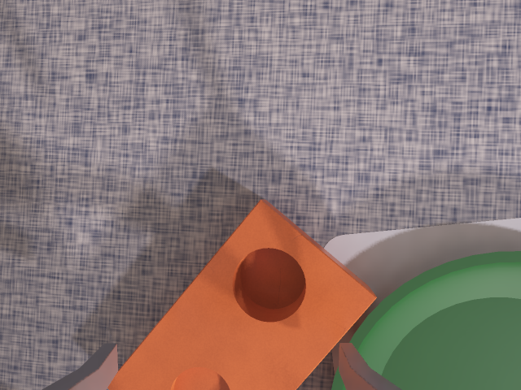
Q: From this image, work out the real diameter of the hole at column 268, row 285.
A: 0.035 m
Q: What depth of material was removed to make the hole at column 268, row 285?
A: 0.022 m
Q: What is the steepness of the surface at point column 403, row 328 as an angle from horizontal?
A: 29 deg
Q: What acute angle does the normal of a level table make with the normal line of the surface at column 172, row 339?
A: 0 deg
